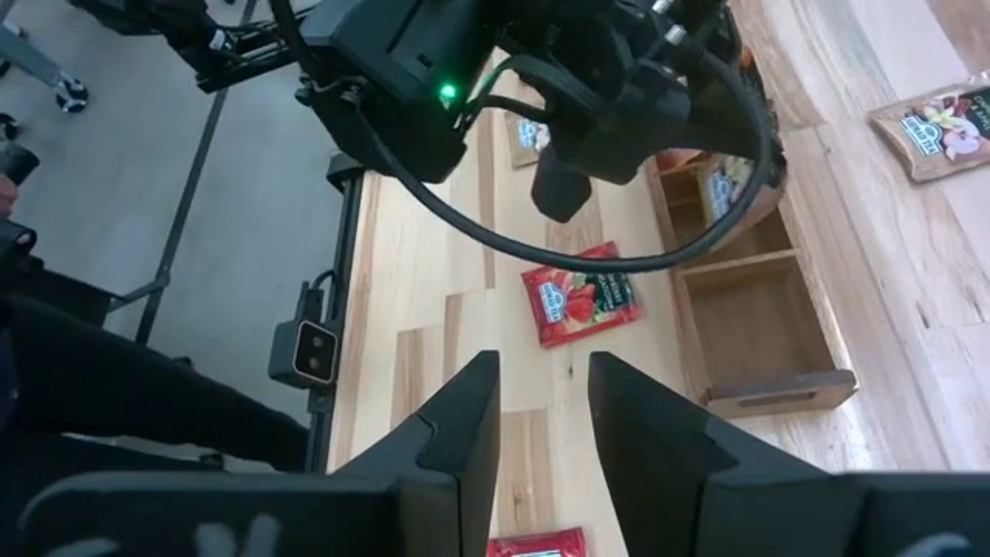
The red sachet near [580, 297] right of the gripper? Answer yes or no.
yes
Is the red sachet near [580, 297] beyond where the jaws end up after a 50 centimetres advance along their pointing direction? Answer yes or no.
no
